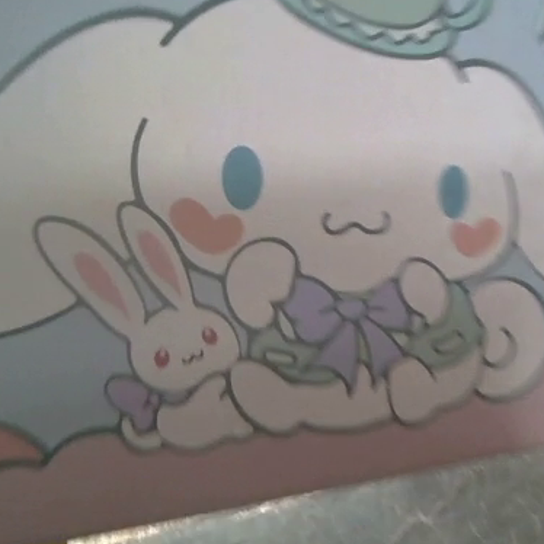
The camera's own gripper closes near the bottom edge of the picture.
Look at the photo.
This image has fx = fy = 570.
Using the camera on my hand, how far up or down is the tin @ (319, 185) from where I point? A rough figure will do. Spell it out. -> up two inches
